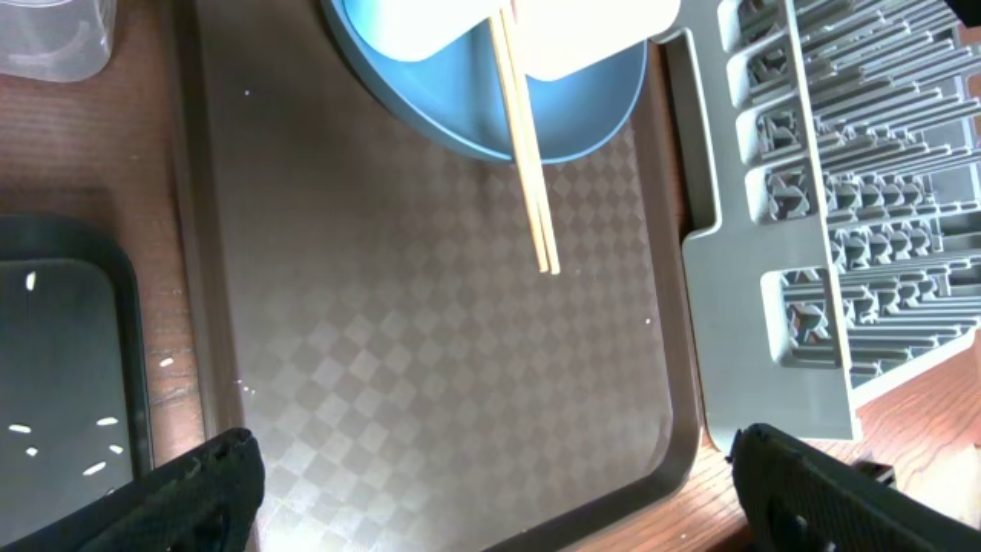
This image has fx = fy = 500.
What's the distance between the gripper's fingertips and the brown serving tray located at (457, 388)? Reply in plain English.
Answer:
Straight-line range from the fingertips to the brown serving tray located at (457, 388): 0.178 metres.
What is the current distance between the fingertips and the black tray located at (72, 374)? Reply in plain English.
Answer:
The distance from the fingertips to the black tray located at (72, 374) is 0.183 metres.
